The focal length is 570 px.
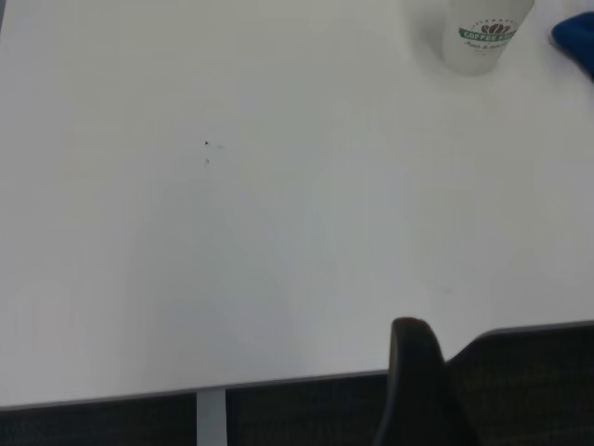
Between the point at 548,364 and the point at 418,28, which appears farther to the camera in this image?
the point at 548,364

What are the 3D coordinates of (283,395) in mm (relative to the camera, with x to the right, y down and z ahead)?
(-44, 367, 1264)

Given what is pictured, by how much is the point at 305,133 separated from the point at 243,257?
0.15m

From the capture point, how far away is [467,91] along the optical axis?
0.59 meters

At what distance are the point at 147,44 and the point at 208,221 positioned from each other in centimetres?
22.9

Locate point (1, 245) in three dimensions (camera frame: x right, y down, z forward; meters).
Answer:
(-0.269, 0.014, 0.512)

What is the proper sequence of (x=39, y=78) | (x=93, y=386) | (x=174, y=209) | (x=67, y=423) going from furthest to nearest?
(x=67, y=423), (x=39, y=78), (x=174, y=209), (x=93, y=386)

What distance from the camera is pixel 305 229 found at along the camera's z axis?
52.1cm

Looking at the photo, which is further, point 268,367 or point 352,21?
point 352,21

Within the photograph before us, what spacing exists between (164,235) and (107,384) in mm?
136

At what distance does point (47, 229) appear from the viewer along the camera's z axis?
518 millimetres

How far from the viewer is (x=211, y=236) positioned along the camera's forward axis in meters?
0.52

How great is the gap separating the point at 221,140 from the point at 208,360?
0.715ft

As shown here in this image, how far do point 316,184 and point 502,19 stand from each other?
23.3cm

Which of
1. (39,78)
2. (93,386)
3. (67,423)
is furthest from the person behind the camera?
(67,423)

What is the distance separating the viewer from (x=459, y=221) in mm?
526

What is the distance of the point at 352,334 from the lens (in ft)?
1.57

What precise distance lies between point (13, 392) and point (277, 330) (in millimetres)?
214

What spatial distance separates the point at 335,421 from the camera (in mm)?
1236

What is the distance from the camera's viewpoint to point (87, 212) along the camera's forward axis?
52.7 centimetres

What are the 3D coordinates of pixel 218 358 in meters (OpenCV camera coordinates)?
(-0.070, 0.106, 0.468)

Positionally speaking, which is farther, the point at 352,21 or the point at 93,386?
the point at 352,21

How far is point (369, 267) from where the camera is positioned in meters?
0.51
